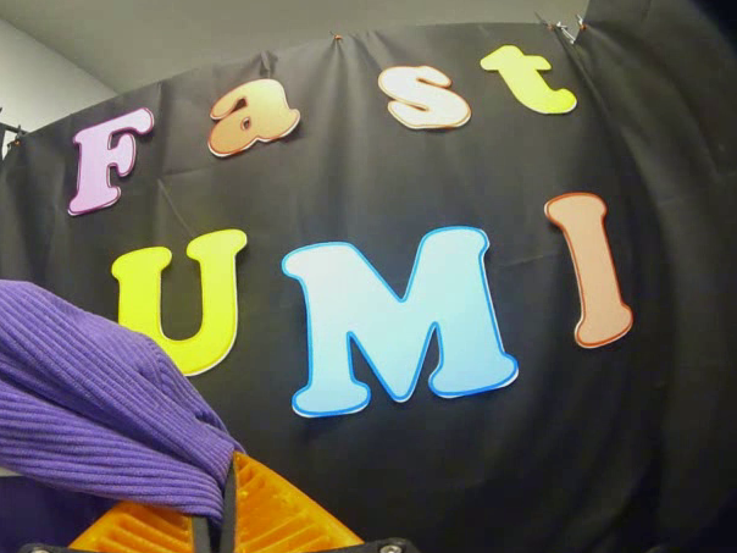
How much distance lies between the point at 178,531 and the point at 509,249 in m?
0.713

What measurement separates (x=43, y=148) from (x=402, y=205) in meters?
1.127

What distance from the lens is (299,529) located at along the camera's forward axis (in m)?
0.088

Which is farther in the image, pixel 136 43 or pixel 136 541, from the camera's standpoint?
pixel 136 43

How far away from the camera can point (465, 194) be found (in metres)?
0.745

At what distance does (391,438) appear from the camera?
0.591 m

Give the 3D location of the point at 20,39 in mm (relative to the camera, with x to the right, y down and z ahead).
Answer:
(-1701, -1568, 1118)

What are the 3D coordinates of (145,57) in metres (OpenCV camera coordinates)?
(-1.310, -1.699, 1.919)

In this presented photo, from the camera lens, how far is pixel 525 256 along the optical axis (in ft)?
2.293

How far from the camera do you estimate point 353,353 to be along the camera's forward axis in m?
0.633

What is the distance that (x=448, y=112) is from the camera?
819 mm

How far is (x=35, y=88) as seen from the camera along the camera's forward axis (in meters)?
1.270

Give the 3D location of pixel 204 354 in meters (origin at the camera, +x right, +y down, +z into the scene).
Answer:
(-0.298, 0.169, 0.668)

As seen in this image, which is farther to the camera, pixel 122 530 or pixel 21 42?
pixel 21 42

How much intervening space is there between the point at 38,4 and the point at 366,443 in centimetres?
256.7

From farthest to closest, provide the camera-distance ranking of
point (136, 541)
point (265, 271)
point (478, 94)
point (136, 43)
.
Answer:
point (136, 43)
point (478, 94)
point (265, 271)
point (136, 541)

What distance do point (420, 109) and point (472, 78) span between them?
0.662ft

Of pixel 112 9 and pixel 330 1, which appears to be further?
pixel 330 1

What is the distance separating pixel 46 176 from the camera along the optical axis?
0.834 meters

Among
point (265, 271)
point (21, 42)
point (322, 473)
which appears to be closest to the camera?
point (322, 473)

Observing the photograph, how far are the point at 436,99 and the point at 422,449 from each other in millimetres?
806

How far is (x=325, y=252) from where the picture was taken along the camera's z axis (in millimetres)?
686

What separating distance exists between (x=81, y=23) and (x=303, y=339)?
2.376m
